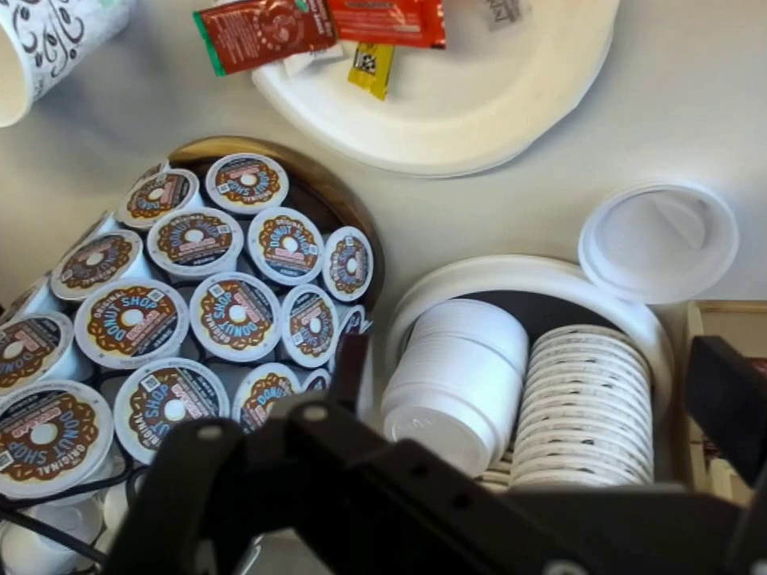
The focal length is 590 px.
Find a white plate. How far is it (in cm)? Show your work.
Position in the image: (453, 140)
Edge pixels: (316, 140), (614, 30)
Size in pixels = √((614 − 316)² + (140 − 30)²) = 318 px
Actual size ≈ 18.4 cm
Distance from the camera = focal length × actual size ÷ size in pixels = 590 × 18.4 ÷ 318 = 34.1 cm
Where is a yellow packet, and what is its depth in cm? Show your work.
Position in the image: (371, 68)
Edge pixels: (365, 90), (374, 44)
Size in pixels = √((374 − 365)² + (90 − 44)²) = 47 px
Actual size ≈ 2.7 cm
Distance from the camera = focal length × actual size ÷ size in pixels = 590 × 2.7 ÷ 47 = 33.9 cm
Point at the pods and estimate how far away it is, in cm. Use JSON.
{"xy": [134, 319], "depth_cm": 29.2}
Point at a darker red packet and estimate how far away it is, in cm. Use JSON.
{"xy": [264, 36], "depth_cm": 33.8}
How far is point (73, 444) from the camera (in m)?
0.262
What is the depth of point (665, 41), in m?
0.308
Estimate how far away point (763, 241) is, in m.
0.371
